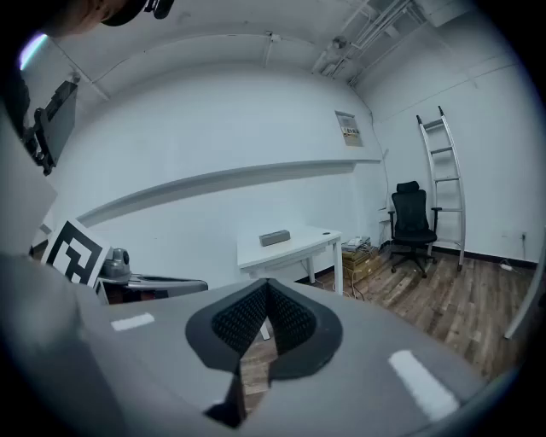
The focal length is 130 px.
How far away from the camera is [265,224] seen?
144.0cm

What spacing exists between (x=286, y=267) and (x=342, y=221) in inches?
40.97

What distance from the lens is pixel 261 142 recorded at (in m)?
1.244

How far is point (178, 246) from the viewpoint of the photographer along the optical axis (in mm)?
1199

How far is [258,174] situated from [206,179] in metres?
0.563

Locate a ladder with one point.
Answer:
(447, 179)

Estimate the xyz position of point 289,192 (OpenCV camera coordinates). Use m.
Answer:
(0.221, -0.282, 1.507)

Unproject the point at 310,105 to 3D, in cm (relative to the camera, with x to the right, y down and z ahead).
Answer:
(52.5, -149.2, 138.0)

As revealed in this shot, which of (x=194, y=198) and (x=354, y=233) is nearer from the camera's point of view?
(x=194, y=198)

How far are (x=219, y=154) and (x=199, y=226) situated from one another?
774mm

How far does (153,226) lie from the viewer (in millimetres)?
1121

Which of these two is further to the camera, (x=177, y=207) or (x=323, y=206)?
(x=323, y=206)

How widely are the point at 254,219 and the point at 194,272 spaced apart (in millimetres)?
912

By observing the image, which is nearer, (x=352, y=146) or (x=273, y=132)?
(x=273, y=132)

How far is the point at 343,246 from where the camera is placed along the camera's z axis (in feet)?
5.267

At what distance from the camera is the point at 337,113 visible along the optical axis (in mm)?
1500

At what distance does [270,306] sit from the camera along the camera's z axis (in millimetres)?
97

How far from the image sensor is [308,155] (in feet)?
4.511
